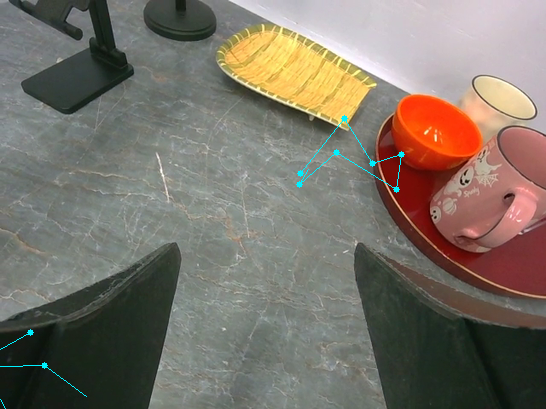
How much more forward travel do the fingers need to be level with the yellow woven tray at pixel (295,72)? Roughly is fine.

~40 centimeters

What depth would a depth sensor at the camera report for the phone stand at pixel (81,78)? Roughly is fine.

~40 centimeters

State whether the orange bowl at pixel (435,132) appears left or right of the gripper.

right

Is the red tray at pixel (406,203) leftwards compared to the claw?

no

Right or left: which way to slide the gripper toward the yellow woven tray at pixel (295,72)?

right

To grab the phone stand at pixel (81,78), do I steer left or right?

left

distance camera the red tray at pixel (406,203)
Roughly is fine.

~40 centimeters

